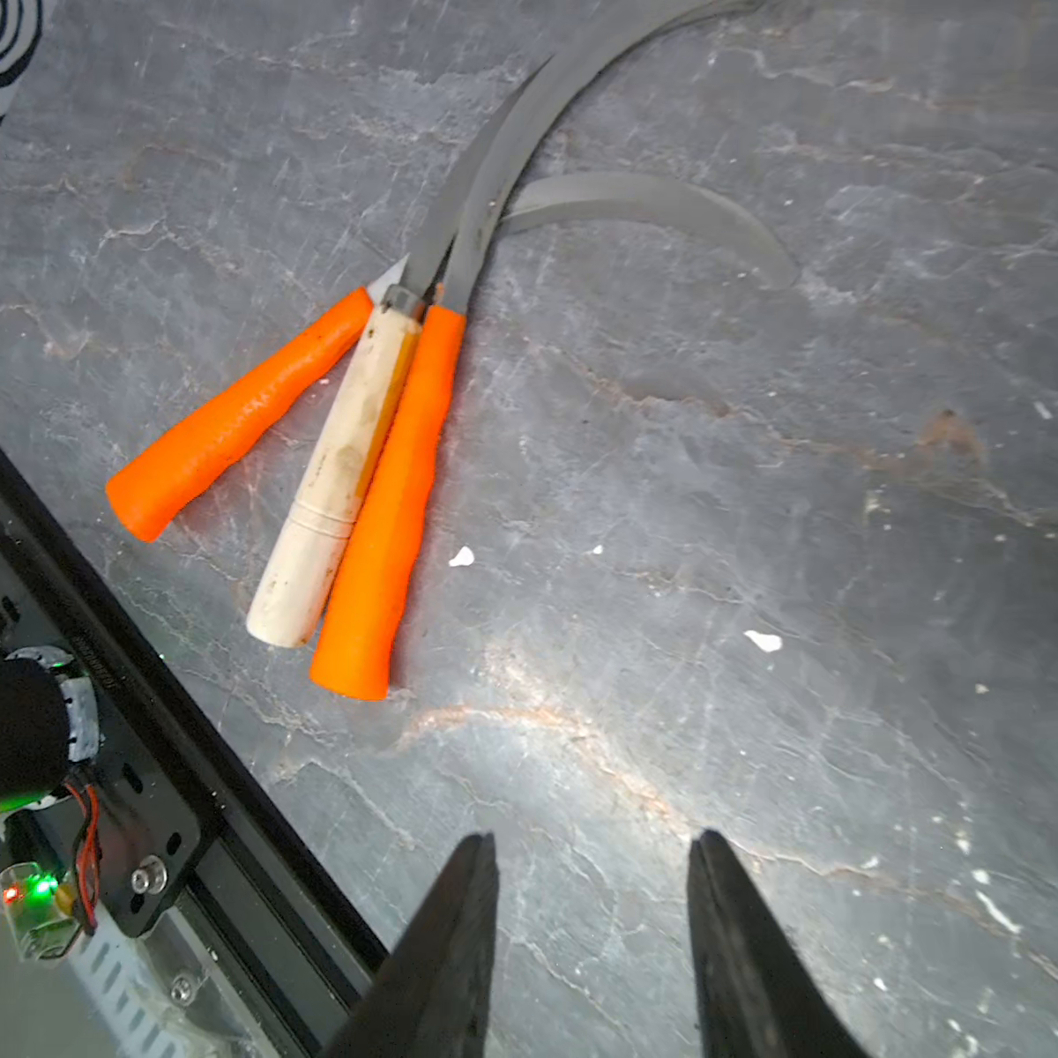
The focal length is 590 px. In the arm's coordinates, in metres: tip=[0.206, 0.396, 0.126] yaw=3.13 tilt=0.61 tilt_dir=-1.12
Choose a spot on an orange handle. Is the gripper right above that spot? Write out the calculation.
Orange handle: pixel (176, 468)
Where the gripper would land: (695, 712)
Offset right in the picture ≈ -0.219 m
Offset up in the picture ≈ 0.084 m
Picture right, in the arm's axes = (cos(yaw), sin(yaw)) = (cos(3.13), sin(3.13)) = (-1.000, 0.012)
Picture up, in the arm's axes = (-sin(yaw), cos(yaw)) = (-0.012, -1.000)
Move = offset right × picture right + offset up × picture up = -0.219 × (-1.000, 0.012) + 0.084 × (-0.012, -1.000) = (0.218, -0.087) m
Target = tip + move = (0.206, 0.396) + (0.218, -0.087) = (0.424, 0.309) m
Distance to move = √(0.218² + (-0.087)²) = 0.235 m
Lined up (within 0.02 m)? 0.235 ≥ 0.02, so no
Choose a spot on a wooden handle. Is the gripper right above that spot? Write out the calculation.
Wooden handle: pixel (305, 556)
Where the gripper would land: (695, 712)
Offset right in the picture ≈ -0.143 m
Offset up in the picture ≈ 0.049 m
Picture right, in the arm's axes = (cos(yaw), sin(yaw)) = (cos(3.13), sin(3.13)) = (-1.000, 0.012)
Picture up, in the arm's axes = (-sin(yaw), cos(yaw)) = (-0.012, -1.000)
Move = offset right × picture right + offset up × picture up = -0.143 × (-1.000, 0.012) + 0.049 × (-0.012, -1.000) = (0.142, -0.051) m
Target = tip + move = (0.206, 0.396) + (0.142, -0.051) = (0.348, 0.345) m
Distance to move = √(0.142² + (-0.051)²) = 0.151 m
Lined up (within 0.02 m)? 0.151 ≥ 0.02, so no
